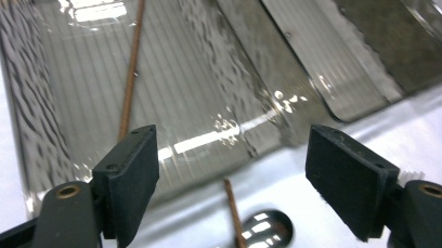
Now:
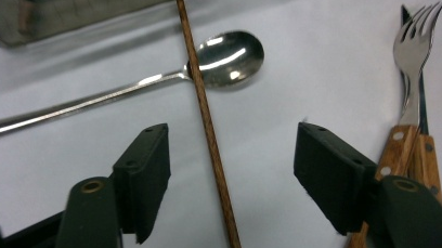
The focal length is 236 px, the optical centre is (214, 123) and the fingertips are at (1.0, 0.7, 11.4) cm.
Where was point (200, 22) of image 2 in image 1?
[242, 194]
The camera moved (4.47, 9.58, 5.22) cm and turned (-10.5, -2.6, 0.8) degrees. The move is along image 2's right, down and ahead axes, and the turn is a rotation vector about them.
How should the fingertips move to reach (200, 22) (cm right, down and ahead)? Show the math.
In image 1: (242, 194)
Lens distortion: small
Without the rotation = (242, 194) rotated by (10.5, 2.6, -0.8) degrees = (252, 149)
Shift in y = 149 − 22 = 127 px
Pixels from centre = 149 − 123 = 26 px
Depth = (focal length × move down − pixels from centre × move ahead) / shift = (236 × 9.58 − 26 × 5.22) / 127 = (2260.88 − 135.72) / 127 = 2125.16 / 127 = 16.7 cm
Right of the camera = (x − centre x) × depth / focal length = (200 − 214) × 16.7 / 236 = -1.0 cm
Down from the camera = (y − centre y) × depth / focal length = (22 − 123) × 16.7 / 236 = -7.1 cm
Offset = (right, down, depth) − fingertips = (-1.0, -7.1, 16.7) − (1.0, 0.7, 11.4) = (-2.0, -7.8, 5.3) cm
Is that point where the fingertips would close? no
